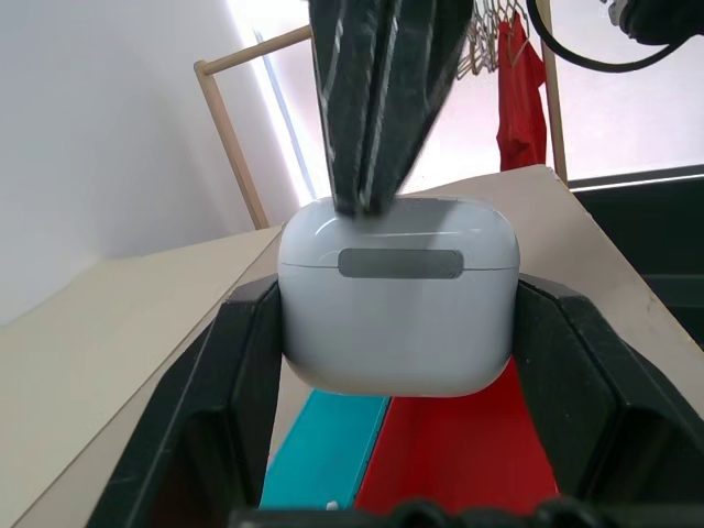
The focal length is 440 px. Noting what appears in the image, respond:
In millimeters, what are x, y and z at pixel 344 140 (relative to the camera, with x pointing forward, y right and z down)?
(73, -1, -21)

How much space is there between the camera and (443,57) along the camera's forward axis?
72 mm

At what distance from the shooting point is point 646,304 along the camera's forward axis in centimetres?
27.0

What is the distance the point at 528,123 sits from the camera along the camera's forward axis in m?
0.846

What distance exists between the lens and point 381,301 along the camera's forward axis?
0.282 feet

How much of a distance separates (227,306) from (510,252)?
0.055 meters

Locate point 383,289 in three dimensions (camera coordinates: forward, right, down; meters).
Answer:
(0.085, 0.007, 0.004)

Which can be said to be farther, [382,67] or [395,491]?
[395,491]

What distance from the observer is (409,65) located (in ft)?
0.229

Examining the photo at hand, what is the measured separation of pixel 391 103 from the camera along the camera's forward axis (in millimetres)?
70

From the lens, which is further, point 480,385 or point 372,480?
point 372,480

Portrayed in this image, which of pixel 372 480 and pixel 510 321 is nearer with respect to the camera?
pixel 510 321

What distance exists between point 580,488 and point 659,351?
21.1cm

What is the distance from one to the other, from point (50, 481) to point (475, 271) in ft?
1.088

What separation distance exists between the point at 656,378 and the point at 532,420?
0.092 ft

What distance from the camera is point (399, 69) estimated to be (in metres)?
0.070

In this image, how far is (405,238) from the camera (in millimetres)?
85

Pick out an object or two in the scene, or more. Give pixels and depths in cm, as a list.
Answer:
- white case (398,303): 8.5 cm
- rack (553,110): 83.3 cm
